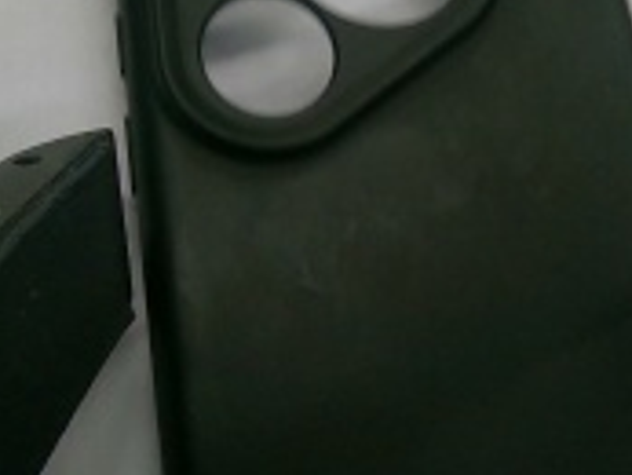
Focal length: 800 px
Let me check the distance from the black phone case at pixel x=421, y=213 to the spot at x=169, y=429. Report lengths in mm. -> 37mm
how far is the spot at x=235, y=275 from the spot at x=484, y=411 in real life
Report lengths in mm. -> 32mm
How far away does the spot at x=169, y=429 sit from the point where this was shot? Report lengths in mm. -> 91mm
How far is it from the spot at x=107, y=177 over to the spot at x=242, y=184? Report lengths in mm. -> 15mm
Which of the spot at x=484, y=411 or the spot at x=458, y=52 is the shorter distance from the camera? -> the spot at x=484, y=411
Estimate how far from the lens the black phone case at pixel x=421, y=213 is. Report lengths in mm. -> 95mm
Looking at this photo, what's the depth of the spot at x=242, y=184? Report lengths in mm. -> 93mm
